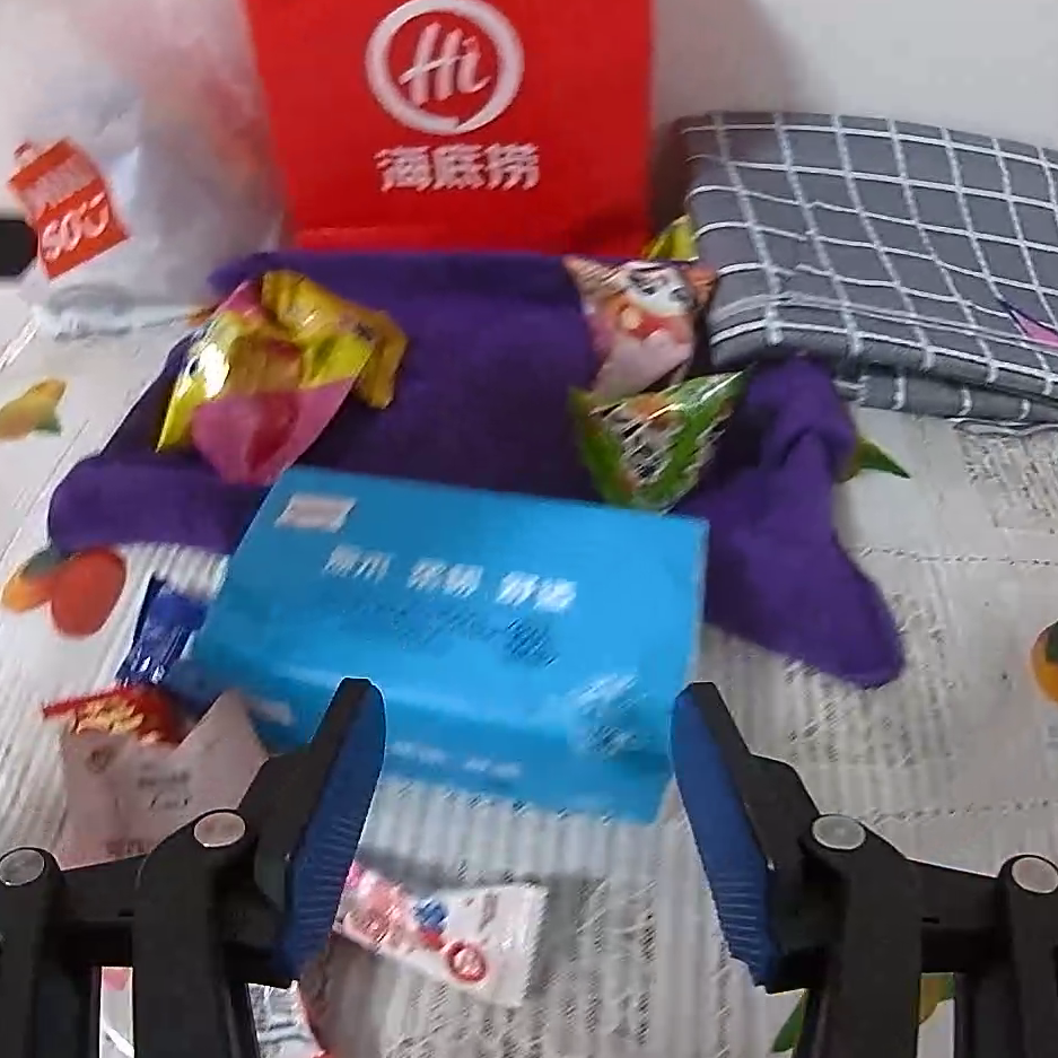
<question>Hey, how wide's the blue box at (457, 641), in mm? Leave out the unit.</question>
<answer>97</answer>
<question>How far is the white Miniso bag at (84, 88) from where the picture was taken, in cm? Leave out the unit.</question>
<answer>28.8</answer>
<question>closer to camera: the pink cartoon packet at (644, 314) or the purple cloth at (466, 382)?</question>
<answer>pink cartoon packet</answer>
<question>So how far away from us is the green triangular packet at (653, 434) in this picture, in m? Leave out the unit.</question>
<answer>0.279</answer>
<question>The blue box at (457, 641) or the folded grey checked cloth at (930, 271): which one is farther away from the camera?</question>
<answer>folded grey checked cloth</answer>
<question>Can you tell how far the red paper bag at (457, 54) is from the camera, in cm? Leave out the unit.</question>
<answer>31.0</answer>
